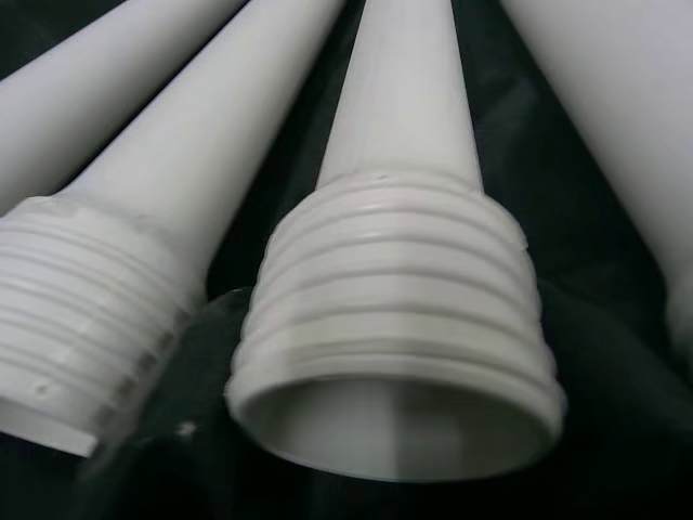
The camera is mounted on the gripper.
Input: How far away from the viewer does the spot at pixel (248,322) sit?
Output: 61 mm
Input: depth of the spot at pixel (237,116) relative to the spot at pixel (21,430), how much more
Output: 34 mm
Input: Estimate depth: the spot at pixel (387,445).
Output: 66 mm
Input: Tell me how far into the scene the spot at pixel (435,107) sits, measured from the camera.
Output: 87 mm
